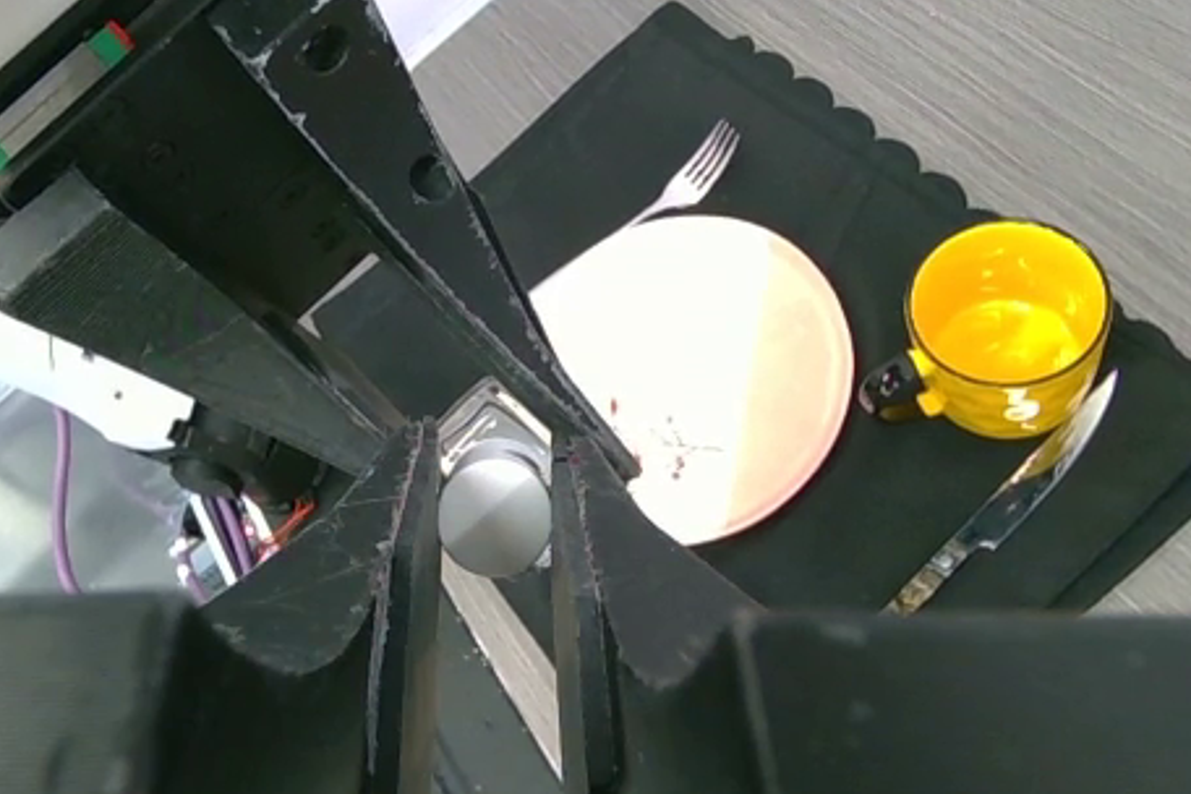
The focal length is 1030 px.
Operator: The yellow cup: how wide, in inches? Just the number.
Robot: 3.6
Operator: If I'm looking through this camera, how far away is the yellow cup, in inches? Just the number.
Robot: 21.3
